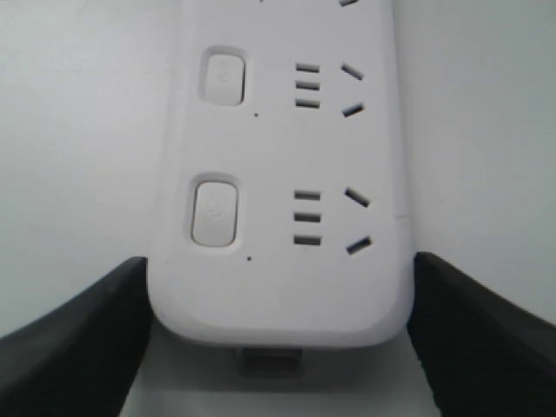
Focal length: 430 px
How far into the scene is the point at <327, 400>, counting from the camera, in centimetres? Approximately 13.0 cm.
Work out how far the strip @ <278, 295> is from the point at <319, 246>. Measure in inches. Approximately 0.7 in.
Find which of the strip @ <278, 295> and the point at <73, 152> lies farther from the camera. The point at <73, 152>.
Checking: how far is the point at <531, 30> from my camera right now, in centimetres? Approximately 19.0 cm.
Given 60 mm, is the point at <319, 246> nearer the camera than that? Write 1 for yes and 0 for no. 0
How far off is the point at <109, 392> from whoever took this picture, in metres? Approximately 0.094 m.
